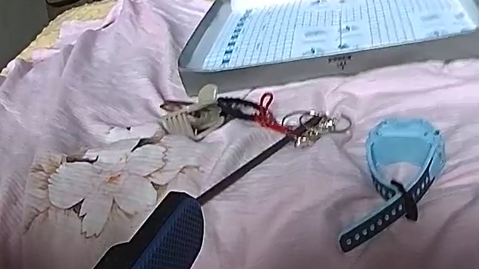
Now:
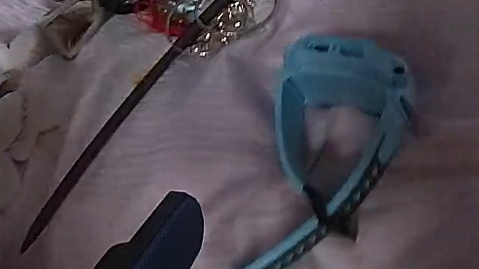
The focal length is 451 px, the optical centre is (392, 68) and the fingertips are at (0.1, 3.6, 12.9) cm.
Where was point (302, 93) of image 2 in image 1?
[380, 151]
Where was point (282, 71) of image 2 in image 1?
[366, 144]
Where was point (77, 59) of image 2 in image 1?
[206, 138]
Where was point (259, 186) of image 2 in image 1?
[354, 198]
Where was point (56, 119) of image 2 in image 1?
[196, 163]
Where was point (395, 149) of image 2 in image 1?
[437, 172]
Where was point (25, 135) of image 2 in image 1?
[166, 169]
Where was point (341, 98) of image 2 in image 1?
[402, 154]
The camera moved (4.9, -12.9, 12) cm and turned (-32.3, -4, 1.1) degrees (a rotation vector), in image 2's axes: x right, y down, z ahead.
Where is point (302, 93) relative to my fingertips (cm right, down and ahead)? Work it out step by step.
Same point in image 1: (380, 151)
Lens distortion: small
With the camera's turn undone = (380, 151) rotated by (32.3, 4, -1.1) degrees = (412, -113)
Shift in y = -113 - 93 = -206 px
Pixels from centre = -113 - 68 = -181 px
Depth = (focal length * move down - pixels from centre * move ahead) / shift = (451 * (-12.9) - (-181) * 12) / (-206) = (-5817.9 - (-2172)) / (-206) = -3645.9 / (-206) = 17.7 cm
Right of the camera = (x - centre x) * depth / focal length = (302 - 392) * 17.7 / 451 = -3.5 cm
Down from the camera = (y - centre y) * depth / focal length = (93 - 68) * 17.7 / 451 = 1.0 cm
Offset = (right, down, depth) - fingertips = (-3.5, 1.0, 17.7) - (0.1, 3.6, 12.9) = (-3.6, -2.6, 4.8) cm
Is that point where the fingertips would close? no
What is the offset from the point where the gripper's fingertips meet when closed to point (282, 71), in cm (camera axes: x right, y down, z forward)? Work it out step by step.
Same point in image 1: (366, 144)
Lens distortion: small
With the camera's turn undone = (366, 144) rotated by (32.3, 4, -1.1) degrees = (397, -121)
Shift in y = -121 - 71 = -192 px
Pixels from centre = -121 - 68 = -189 px
Depth = (focal length * move down - pixels from centre * move ahead) / shift = (451 * (-12.9) - (-189) * 12) / (-192) = (-5817.9 - (-2268)) / (-192) = -3549.9 / (-192) = 18.5 cm
Right of the camera = (x - centre x) * depth / focal length = (282 - 392) * 18.5 / 451 = -4.5 cm
Down from the camera = (y - centre y) * depth / focal length = (71 - 68) * 18.5 / 451 = 0.1 cm
Offset = (right, down, depth) - fingertips = (-4.5, 0.1, 18.5) - (0.1, 3.6, 12.9) = (-4.6, -3.5, 5.6) cm
Is that point where the fingertips would close? no
